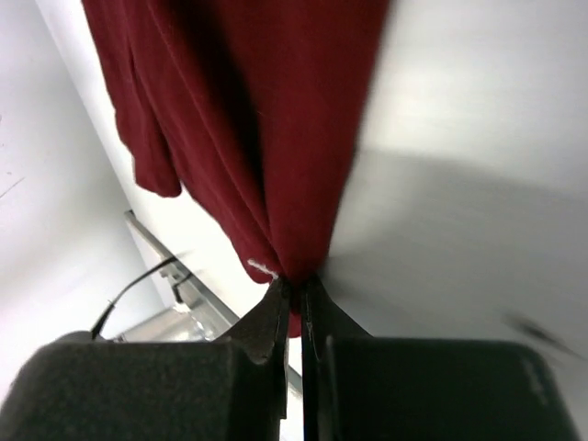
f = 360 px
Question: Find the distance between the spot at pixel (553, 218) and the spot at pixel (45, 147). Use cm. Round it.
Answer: 64

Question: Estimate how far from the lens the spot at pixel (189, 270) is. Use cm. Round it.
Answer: 37

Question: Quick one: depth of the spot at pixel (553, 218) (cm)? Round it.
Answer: 7

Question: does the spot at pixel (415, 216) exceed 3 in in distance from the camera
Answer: yes

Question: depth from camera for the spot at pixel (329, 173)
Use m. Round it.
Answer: 0.11

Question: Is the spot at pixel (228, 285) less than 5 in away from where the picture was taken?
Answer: no

